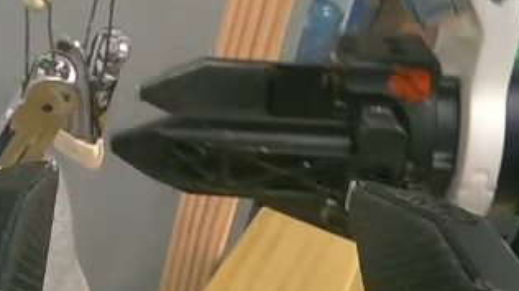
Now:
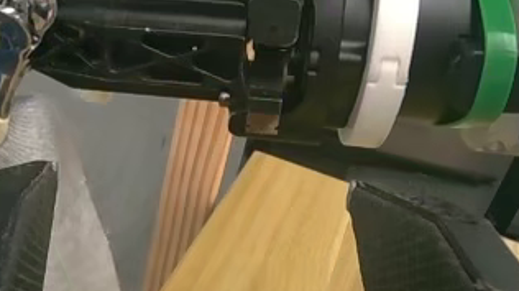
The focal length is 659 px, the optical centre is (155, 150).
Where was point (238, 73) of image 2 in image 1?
moved
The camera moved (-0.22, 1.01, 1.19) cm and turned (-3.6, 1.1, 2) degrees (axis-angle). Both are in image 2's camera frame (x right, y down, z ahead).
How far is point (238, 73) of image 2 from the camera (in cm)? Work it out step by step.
Match in image 1: it moved, so can't triangulate
Depth ≈ 16.1 cm
